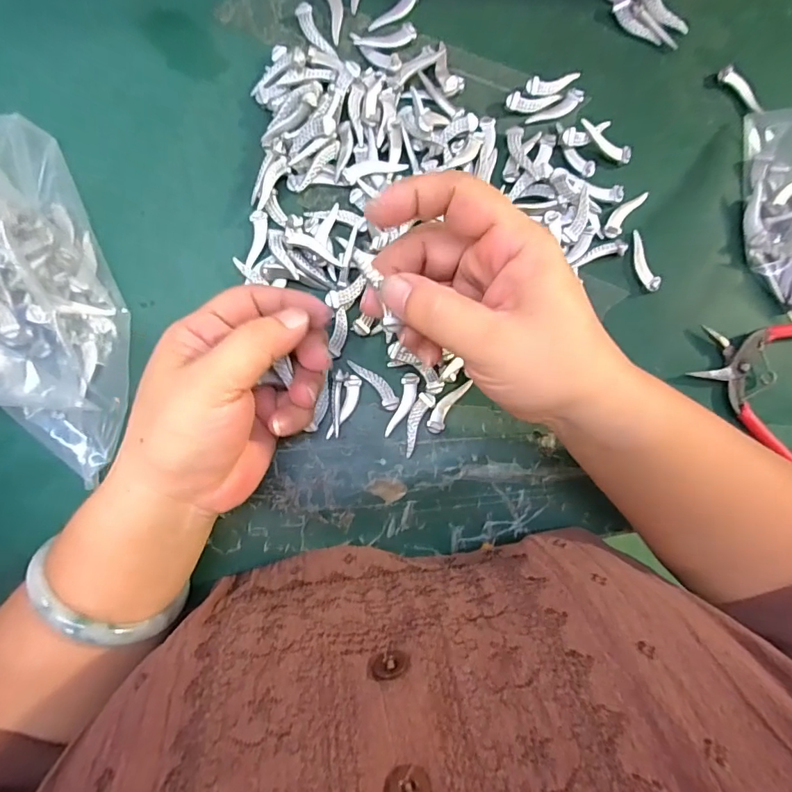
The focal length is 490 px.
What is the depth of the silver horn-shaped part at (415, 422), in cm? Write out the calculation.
Edge pixels: (433, 396), (405, 456)
Actual span ≈ 3.9 cm
Span in the image = sqrt((433 - 405)^2 + (456 - 396)^2) = 66 px
Distance from the camera = focal length * actual span / span in the image = 490 * 3.9 / 66 = 29.0 cm
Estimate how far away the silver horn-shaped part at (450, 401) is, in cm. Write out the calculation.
Edge pixels: (469, 379), (434, 434)
Actual span ≈ 3.8 cm
Span in the image = sqrt((469 - 434)^2 + (434 - 379)^2) = 65 px
Distance from the camera = focal length * actual span / span in the image = 490 * 3.8 / 65 = 28.6 cm
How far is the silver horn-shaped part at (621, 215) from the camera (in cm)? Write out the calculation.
Edge pixels: (645, 192), (611, 238)
Actual span ≈ 3.6 cm
Span in the image = sqrt((645 - 611)^2 + (238 - 192)^2) = 57 px
Distance from the camera = focal length * actual span / span in the image = 490 * 3.6 / 57 = 30.9 cm
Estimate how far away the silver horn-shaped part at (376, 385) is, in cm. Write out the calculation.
Edge pixels: (349, 360), (392, 410)
Actual span ≈ 3.9 cm
Span in the image = sqrt((392 - 349)^2 + (410 - 360)^2) = 66 px
Distance from the camera = focal length * actual span / span in the image = 490 * 3.9 / 66 = 29.0 cm
